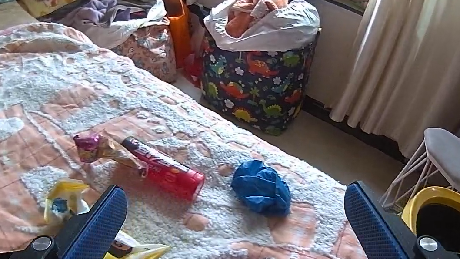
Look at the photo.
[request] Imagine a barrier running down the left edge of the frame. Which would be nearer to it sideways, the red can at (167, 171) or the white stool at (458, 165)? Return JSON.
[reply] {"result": "the red can"}
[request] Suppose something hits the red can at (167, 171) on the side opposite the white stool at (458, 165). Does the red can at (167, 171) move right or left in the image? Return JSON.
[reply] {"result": "right"}
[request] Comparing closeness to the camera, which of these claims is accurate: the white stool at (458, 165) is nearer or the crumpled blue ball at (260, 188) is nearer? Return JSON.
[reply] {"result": "the crumpled blue ball is nearer"}
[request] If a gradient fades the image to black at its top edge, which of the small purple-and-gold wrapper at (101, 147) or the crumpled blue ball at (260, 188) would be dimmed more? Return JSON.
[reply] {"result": "the small purple-and-gold wrapper"}
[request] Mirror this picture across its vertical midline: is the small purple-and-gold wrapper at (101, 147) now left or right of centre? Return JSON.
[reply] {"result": "right"}
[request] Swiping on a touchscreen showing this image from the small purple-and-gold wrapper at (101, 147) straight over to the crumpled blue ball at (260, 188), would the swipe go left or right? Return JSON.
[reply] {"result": "right"}
